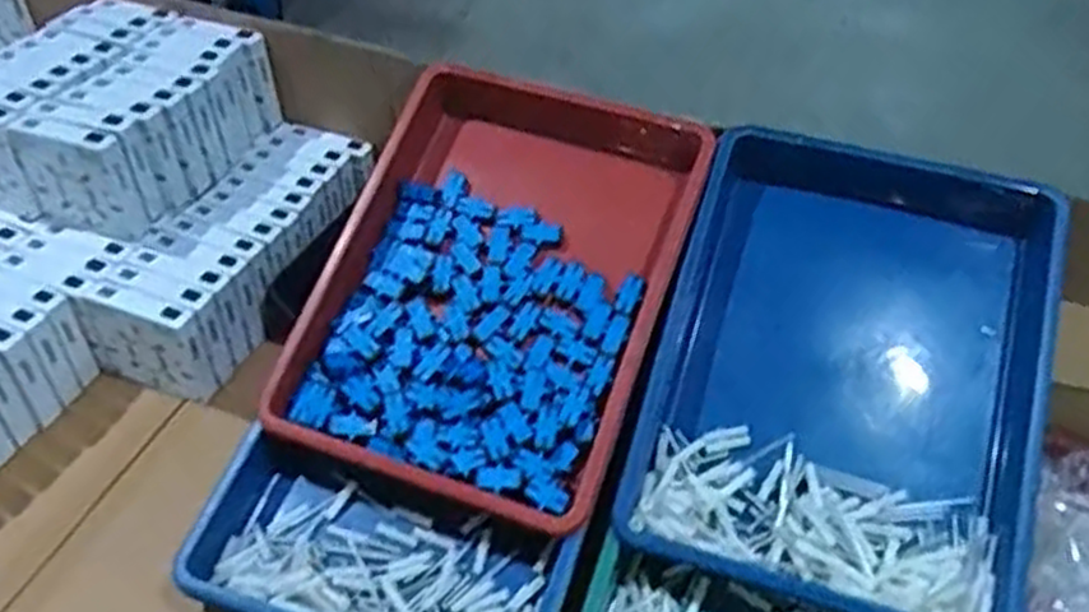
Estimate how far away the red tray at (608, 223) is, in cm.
65.2
